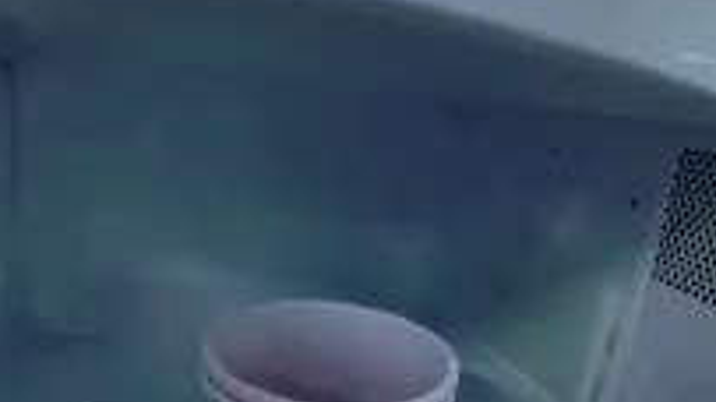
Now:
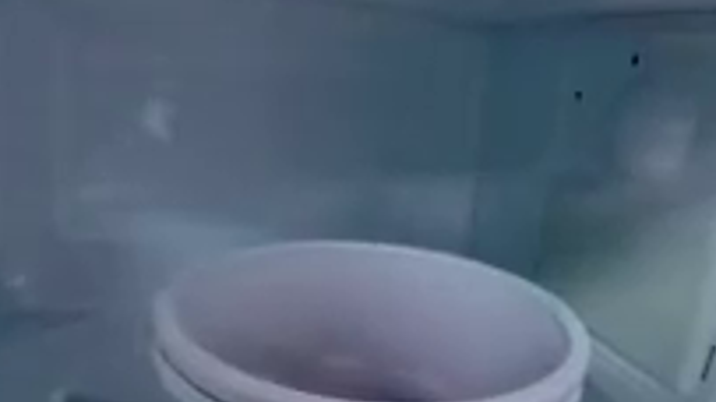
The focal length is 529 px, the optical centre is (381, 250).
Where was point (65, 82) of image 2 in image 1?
[89, 142]
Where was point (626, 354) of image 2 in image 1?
[538, 380]
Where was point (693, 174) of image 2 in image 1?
[588, 244]
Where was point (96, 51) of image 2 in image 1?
[117, 117]
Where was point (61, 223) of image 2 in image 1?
[82, 259]
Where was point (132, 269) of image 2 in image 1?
[141, 299]
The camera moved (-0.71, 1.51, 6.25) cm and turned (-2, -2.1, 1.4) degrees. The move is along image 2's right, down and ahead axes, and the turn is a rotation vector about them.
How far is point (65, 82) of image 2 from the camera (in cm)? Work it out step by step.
In image 1: (89, 142)
Lens distortion: too large to triangulate
Estimated depth: about 25.9 cm
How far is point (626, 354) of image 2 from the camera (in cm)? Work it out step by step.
In image 1: (538, 380)
Lens distortion: too large to triangulate
Estimated depth: about 21.7 cm
